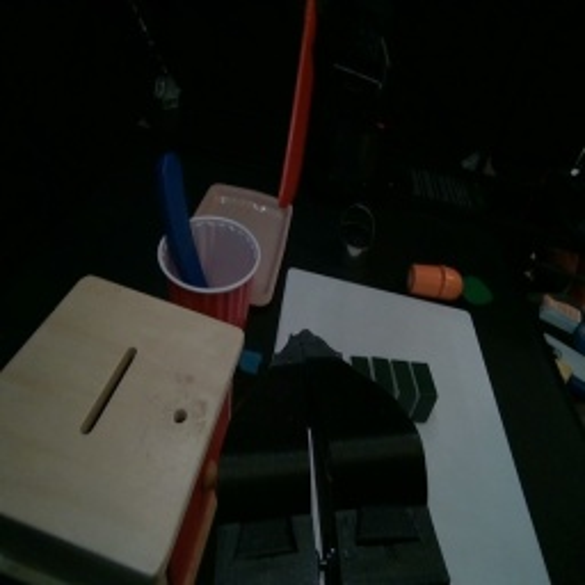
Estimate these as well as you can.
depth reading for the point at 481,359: 46.0 cm.
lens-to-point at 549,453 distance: 39.0 cm.
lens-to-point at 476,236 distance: 65.7 cm.
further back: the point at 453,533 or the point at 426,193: The point at 426,193.
